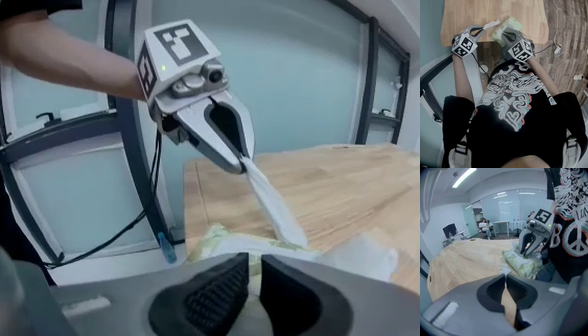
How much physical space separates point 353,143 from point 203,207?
5.166 feet

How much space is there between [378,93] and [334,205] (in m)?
1.788

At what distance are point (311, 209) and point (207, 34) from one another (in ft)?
2.986

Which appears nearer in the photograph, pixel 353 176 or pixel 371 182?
pixel 371 182

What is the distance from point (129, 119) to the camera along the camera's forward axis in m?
0.703

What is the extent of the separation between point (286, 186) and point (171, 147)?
705mm

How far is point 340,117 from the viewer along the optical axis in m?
0.987

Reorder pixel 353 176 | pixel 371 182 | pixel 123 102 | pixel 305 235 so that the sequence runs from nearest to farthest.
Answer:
pixel 305 235 < pixel 371 182 < pixel 353 176 < pixel 123 102

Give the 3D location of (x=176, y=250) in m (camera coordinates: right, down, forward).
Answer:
(-0.241, 0.552, 1.015)

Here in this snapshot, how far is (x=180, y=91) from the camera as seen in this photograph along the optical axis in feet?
0.589

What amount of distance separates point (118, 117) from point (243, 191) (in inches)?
26.37

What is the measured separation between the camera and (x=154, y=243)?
106.8cm

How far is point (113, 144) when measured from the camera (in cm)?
81.1

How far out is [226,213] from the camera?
0.267 m

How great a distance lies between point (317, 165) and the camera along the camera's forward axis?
0.413 meters

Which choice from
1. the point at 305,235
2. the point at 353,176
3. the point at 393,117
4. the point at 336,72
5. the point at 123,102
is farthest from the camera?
the point at 393,117

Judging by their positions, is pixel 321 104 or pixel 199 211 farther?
pixel 321 104

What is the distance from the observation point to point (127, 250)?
1.053m

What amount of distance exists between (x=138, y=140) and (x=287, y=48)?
97.9 centimetres

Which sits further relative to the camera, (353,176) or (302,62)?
(302,62)

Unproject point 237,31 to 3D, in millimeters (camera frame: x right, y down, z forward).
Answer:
(105, -734, 703)

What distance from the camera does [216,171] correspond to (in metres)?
0.442

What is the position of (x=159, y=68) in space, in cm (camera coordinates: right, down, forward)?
(-5.7, -10.3, 15.6)
